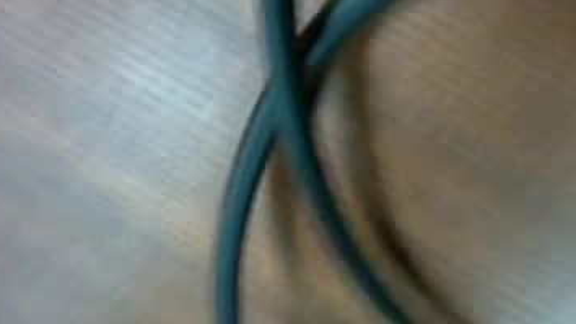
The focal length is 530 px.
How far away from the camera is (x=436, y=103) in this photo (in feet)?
0.253

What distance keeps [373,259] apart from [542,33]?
0.050 m

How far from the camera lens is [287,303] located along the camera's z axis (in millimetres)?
115

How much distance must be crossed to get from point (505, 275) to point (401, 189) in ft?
0.077

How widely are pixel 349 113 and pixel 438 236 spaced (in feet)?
0.087

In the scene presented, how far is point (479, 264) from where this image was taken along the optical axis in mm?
87

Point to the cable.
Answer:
(275, 121)

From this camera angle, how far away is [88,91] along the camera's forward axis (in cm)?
11.0

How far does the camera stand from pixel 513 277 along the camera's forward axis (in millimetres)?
85

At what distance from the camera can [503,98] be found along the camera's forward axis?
0.072m

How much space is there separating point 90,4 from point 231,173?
38mm

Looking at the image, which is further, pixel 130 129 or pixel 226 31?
pixel 130 129

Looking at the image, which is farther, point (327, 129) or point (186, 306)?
point (186, 306)

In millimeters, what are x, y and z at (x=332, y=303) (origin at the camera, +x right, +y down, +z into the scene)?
(10, 30, 109)

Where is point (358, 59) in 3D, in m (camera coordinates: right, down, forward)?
(0.011, -0.015, 0.080)

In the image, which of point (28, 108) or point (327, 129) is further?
point (28, 108)

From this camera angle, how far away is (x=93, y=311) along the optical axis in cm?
15.4

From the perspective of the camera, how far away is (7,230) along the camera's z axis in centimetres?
15.1
